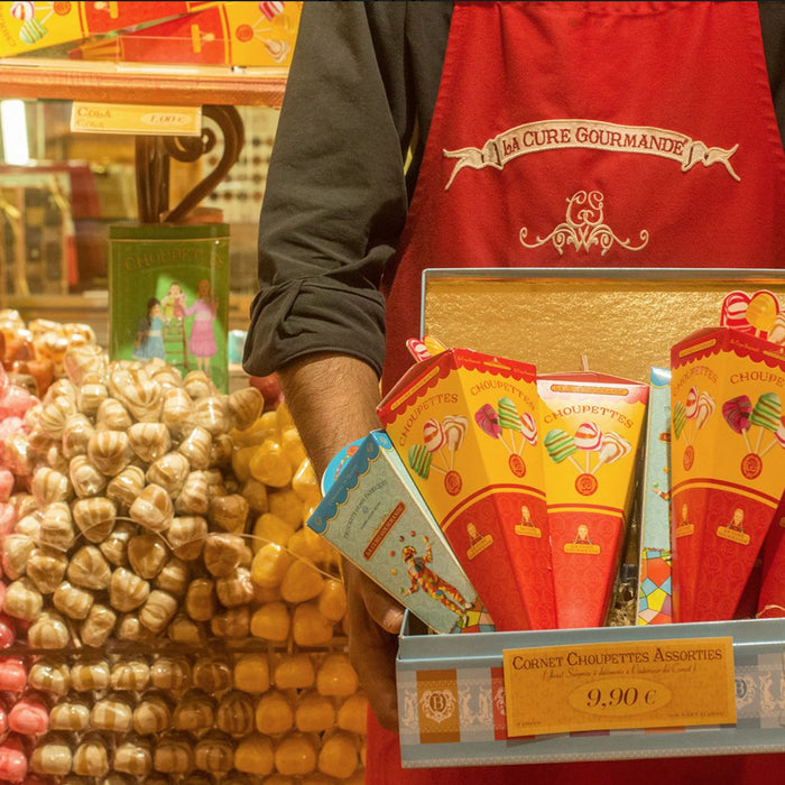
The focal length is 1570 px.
Based on the photo, the length of the price tag at (x=619, y=686) is estimated at 15.0 cm.
